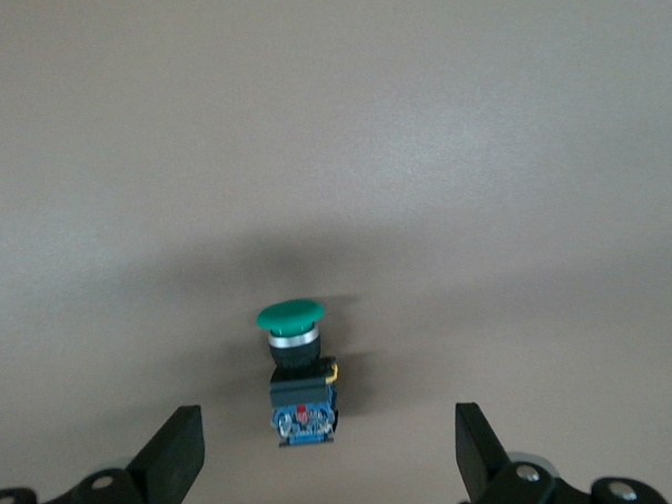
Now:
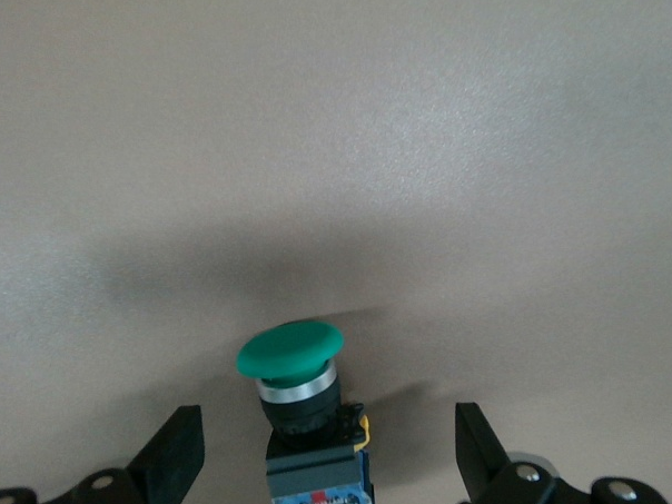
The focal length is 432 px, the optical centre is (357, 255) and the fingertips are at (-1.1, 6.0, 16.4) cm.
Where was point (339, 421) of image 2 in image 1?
[318, 364]
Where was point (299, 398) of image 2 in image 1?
[293, 345]
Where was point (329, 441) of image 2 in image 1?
[311, 374]
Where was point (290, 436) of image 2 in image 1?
[286, 369]
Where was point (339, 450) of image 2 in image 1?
[316, 380]
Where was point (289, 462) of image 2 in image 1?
[285, 385]
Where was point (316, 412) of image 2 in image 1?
[303, 355]
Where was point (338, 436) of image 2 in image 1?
[316, 372]
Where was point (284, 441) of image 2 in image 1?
[282, 372]
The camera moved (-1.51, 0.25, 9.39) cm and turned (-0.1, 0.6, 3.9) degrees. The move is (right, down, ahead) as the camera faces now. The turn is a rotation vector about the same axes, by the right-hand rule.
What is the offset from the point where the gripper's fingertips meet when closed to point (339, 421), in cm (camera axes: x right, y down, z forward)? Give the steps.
Same point in image 1: (318, 364)
Lens distortion: small
Corrected for the turn = (318, 364) rotated by (0.1, -0.6, -3.9) degrees = (321, 366)
Parallax in y = 366 − 421 = -55 px
Pixels from centre = 366 − 255 = 111 px
Depth = (focal length × move down − pixels from centre × move ahead) / parallax = (432 × 0.25 − 111 × 9.39) / (-55) = (108 − 1042.29) / (-55) = -934.29 / (-55) = 17.0 cm
Right of the camera = (x − centre x) × depth / focal length = (339 − 357) × 17.0 / 432 = -0.7 cm
Down from the camera = (y − centre y) × depth / focal length = (421 − 255) × 17.0 / 432 = 6.5 cm
From the fingertips = (right, down, depth) − fingertips = (-0.7, 6.5, 17.0) − (-1.1, 6.0, 16.4) = (0.4, 0.5, 0.6) cm
Would the fingertips close on that exact spot? yes
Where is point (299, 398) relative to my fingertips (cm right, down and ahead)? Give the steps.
Same point in image 1: (293, 345)
Lens distortion: small
Corrected for the turn = (293, 345) rotated by (0.1, -0.6, -3.9) degrees = (295, 349)
Parallax in y = 349 − 398 = -49 px
Pixels from centre = 349 − 255 = 94 px
Depth = (focal length × move down − pixels from centre × move ahead) / parallax = (432 × 0.25 − 94 × 9.39) / (-49) = (108 − 882.66) / (-49) = -774.66 / (-49) = 15.8 cm
Right of the camera = (x − centre x) × depth / focal length = (299 − 357) × 15.8 / 432 = -2.1 cm
Down from the camera = (y − centre y) × depth / focal length = (398 − 255) × 15.8 / 432 = 5.2 cm
From the fingertips = (right, down, depth) − fingertips = (-2.1, 5.2, 15.8) − (-1.1, 6.0, 16.4) = (-1.0, -0.8, -0.6) cm
Would the fingertips close on that exact spot? yes
